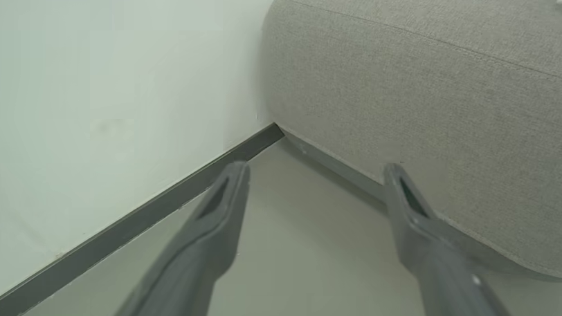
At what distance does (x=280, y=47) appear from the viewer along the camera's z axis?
489 mm

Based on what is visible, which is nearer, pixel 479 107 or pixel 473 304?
pixel 473 304

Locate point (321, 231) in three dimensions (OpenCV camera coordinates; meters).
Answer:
(0.069, 0.122, 0.549)

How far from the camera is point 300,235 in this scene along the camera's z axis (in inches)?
21.54

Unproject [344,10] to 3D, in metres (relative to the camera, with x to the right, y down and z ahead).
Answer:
(0.080, -0.186, 0.411)

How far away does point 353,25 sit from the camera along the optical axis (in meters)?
0.398

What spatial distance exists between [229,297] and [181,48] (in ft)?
1.212

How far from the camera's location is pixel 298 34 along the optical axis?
45.5 centimetres

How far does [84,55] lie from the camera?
1.385ft

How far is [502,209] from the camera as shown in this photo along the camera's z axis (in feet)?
1.110

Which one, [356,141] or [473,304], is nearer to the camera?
[473,304]

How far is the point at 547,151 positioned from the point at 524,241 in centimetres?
11.5

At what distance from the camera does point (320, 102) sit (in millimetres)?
470

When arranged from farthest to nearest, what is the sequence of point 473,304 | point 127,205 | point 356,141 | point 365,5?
point 127,205
point 356,141
point 365,5
point 473,304

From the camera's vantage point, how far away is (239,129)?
2.132 feet

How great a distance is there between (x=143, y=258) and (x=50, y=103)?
26.6 cm

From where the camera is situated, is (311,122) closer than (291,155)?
Yes

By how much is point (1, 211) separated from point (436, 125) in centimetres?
53.3

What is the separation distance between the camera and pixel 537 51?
0.937 ft

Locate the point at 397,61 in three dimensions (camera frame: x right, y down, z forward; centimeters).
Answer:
(13.1, -10.9, 36.2)

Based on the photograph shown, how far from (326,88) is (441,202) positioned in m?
0.211

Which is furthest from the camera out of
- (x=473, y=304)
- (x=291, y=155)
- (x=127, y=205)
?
(x=291, y=155)

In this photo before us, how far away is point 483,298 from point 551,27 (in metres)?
0.352
